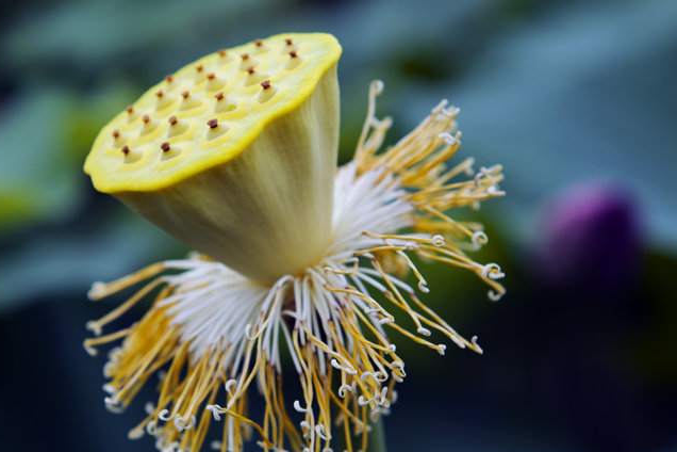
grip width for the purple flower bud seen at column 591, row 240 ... 6.9 centimeters
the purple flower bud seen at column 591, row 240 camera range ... 87.3 centimeters
